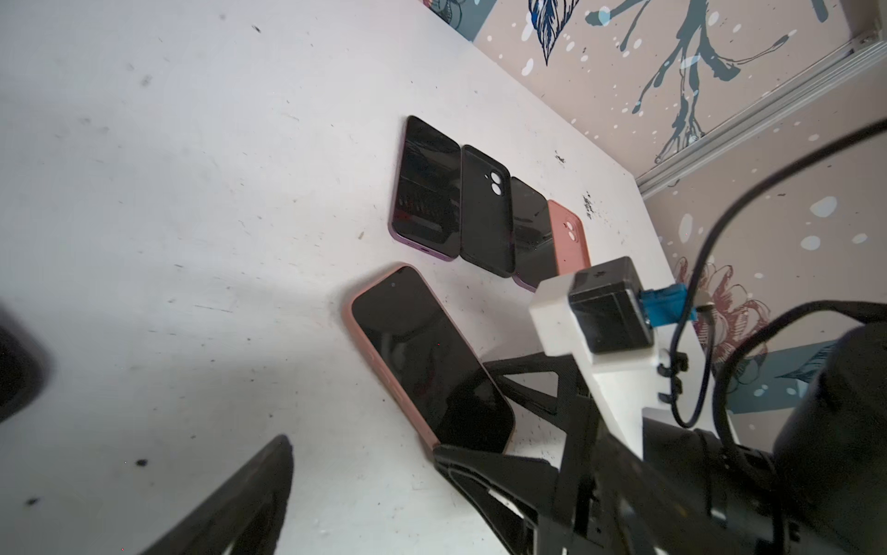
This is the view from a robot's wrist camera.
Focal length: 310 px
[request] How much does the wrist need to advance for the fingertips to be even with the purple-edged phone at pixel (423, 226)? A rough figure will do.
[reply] ~20 cm.
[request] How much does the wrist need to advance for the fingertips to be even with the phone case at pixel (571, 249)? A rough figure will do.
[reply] ~34 cm.
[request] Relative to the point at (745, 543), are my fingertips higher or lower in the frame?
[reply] Higher.
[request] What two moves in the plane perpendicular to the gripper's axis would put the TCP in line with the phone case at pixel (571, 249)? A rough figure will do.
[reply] Right by 18 cm and down by 8 cm.
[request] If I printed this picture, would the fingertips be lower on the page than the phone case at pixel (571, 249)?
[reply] Yes.
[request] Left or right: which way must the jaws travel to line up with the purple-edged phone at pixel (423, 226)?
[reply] Left.
